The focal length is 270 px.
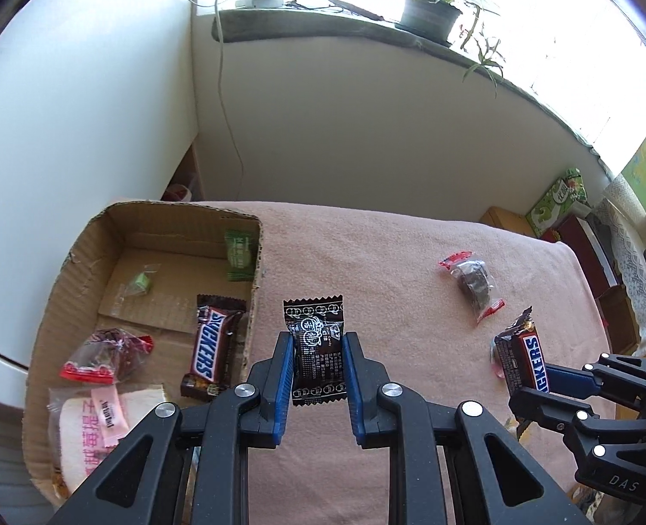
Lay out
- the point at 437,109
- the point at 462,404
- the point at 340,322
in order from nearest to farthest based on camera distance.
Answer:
the point at 462,404 → the point at 340,322 → the point at 437,109

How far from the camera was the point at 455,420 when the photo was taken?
0.063 meters

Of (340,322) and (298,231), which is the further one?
(298,231)

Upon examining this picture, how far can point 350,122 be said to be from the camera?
56.4 centimetres

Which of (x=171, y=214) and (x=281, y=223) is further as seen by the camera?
(x=281, y=223)

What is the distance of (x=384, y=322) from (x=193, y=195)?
64.7 centimetres

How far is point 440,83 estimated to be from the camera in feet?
1.535

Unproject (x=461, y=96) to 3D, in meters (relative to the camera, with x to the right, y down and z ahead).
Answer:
(0.338, -0.408, 0.489)

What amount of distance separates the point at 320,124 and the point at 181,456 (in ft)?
2.106

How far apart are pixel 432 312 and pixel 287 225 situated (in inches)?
6.75

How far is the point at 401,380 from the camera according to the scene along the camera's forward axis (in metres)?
0.203

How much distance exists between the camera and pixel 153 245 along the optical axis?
0.221 metres

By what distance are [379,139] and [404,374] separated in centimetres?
57.2

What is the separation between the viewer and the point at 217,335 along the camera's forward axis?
0.175 metres

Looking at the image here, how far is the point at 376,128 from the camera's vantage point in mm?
579

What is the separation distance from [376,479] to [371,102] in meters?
0.654

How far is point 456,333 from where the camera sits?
236mm

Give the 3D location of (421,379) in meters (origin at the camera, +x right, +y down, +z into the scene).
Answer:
(0.087, 0.103, 0.206)

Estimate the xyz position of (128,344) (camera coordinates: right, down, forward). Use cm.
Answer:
(-14.8, 6.1, 15.4)

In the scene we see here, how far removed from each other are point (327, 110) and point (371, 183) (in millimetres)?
254

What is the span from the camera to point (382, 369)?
89mm

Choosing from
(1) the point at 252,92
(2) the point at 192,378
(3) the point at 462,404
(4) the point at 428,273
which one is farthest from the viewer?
(1) the point at 252,92

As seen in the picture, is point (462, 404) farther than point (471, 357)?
No
